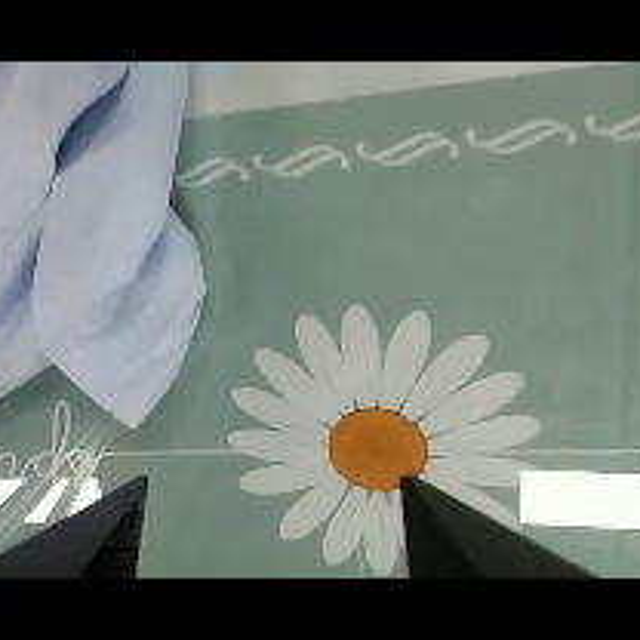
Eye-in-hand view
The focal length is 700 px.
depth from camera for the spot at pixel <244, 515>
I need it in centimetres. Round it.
Roughly 30 cm.
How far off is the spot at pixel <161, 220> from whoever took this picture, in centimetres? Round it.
Roughly 26 cm.
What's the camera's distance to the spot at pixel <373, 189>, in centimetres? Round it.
Roughly 24 cm.
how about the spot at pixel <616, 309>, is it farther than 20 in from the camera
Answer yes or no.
No.
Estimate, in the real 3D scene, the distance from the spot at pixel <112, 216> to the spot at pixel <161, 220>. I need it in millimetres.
Roughly 18 mm.
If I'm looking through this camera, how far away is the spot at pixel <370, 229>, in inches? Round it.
Roughly 10 in.
